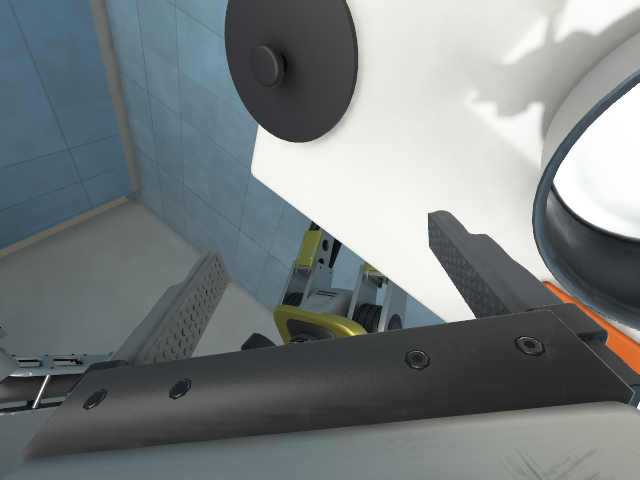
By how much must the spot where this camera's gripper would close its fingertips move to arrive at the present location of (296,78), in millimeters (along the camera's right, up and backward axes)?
(-25, 166, -130)

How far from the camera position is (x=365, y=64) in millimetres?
253

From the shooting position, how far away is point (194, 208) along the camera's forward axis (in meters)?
2.393

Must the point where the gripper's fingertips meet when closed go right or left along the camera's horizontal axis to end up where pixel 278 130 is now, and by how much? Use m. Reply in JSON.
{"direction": "left", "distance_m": 0.050}

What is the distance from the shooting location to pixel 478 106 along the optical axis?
225mm

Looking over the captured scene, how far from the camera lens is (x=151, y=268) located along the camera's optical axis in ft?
8.366

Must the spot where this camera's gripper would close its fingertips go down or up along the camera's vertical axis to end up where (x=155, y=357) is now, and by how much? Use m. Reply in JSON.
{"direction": "down", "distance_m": 0.035}

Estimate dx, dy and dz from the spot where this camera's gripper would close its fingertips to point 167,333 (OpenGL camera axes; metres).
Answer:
(-0.057, -0.030, 0.049)

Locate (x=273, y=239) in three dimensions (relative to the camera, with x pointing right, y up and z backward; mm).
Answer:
(-332, 4, -2021)

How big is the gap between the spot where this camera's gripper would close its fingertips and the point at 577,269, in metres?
0.162

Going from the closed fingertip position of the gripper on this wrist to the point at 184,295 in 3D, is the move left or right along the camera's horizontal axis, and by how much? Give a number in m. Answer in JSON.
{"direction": "left", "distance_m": 0.059}

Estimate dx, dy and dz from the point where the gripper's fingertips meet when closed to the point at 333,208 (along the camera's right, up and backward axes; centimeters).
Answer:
(1.6, 4.5, -21.3)

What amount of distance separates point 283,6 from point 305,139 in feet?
0.387

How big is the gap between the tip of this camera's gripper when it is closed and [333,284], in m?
1.803

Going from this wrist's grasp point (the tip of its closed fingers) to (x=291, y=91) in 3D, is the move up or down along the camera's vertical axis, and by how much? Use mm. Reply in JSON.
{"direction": "up", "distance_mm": 159}

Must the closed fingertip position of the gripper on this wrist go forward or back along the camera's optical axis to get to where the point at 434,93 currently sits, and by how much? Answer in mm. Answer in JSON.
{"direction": "forward", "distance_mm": 84}

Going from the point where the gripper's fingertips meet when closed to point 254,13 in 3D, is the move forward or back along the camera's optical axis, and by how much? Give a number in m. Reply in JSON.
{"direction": "forward", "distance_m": 0.119}

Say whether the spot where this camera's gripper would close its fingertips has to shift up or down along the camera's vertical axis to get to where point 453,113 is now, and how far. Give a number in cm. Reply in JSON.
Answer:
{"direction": "up", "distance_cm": 11.1}

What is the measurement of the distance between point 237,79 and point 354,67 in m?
0.149

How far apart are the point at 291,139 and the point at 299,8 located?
4.74 inches
